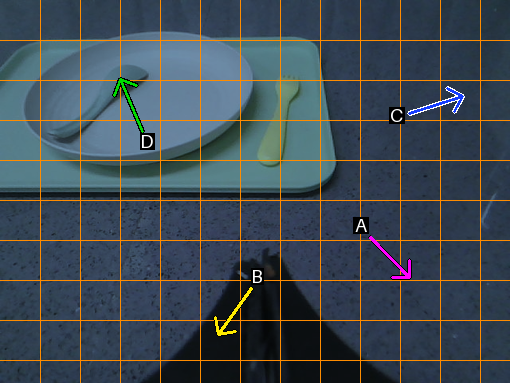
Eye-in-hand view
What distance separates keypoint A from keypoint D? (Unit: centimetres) 35.1 centimetres
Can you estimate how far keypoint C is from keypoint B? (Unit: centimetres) 43.1 centimetres
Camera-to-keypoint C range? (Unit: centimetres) 42.0 centimetres
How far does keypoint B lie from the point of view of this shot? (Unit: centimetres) 7.6 centimetres
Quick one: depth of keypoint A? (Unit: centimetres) 26.8 centimetres
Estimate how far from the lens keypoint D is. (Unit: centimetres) 43.6 centimetres
